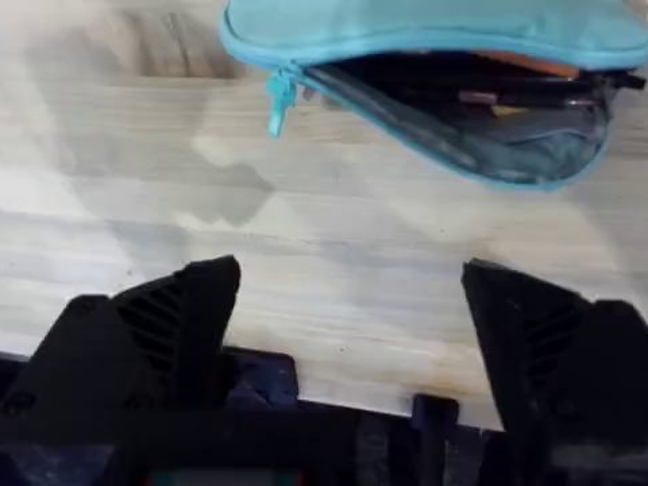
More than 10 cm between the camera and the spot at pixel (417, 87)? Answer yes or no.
yes
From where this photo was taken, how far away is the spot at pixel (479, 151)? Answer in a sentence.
The camera's distance to the spot at pixel (479, 151) comes out to 27.2 cm.
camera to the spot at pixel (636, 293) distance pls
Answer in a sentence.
The depth of the spot at pixel (636, 293) is 38.1 cm.
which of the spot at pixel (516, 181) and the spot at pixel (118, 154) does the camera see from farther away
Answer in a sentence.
Of the spot at pixel (516, 181) and the spot at pixel (118, 154), the camera is farther from the spot at pixel (118, 154).
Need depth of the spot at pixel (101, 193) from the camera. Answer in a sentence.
The spot at pixel (101, 193) appears at a camera distance of 46.6 cm.
